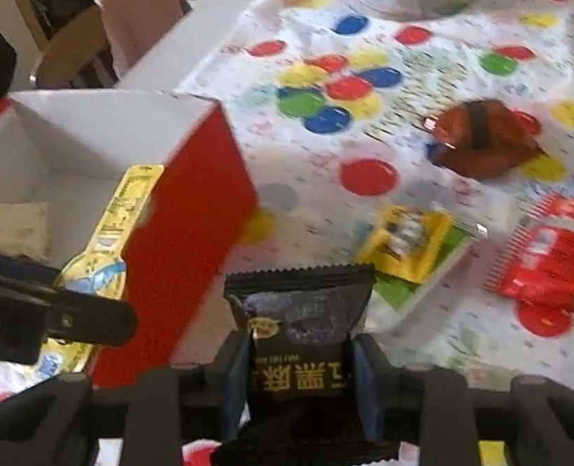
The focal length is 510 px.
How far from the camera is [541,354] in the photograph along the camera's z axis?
0.949 feet

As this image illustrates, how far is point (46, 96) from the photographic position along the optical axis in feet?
1.472

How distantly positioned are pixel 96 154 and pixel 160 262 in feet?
0.689

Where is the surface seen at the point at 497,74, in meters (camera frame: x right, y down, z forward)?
(0.213, -0.161, 0.479)

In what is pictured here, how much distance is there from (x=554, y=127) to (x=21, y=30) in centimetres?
226.2

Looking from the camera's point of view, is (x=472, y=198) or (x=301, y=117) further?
(x=301, y=117)

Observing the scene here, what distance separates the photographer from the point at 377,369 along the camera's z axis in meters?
0.104

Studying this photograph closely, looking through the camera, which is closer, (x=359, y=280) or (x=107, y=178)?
(x=359, y=280)

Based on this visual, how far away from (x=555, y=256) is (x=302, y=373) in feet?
0.801

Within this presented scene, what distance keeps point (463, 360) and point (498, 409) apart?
0.233 metres

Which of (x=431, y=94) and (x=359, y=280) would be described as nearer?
(x=359, y=280)

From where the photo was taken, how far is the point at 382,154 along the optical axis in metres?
0.440

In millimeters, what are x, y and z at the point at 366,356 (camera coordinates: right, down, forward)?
(18, 28, 114)

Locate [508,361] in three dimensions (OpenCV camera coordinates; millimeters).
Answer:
(136, 80, 293)

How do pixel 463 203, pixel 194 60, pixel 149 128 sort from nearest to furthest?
pixel 463 203, pixel 149 128, pixel 194 60

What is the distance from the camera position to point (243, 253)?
401 millimetres

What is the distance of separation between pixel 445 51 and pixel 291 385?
19.42 inches

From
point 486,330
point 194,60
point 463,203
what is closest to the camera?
point 486,330

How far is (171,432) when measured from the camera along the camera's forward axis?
0.239 feet

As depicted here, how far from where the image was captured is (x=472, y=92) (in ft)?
1.538

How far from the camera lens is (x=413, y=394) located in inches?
3.65

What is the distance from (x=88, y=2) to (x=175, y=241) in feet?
11.134

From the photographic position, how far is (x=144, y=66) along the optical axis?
667 mm
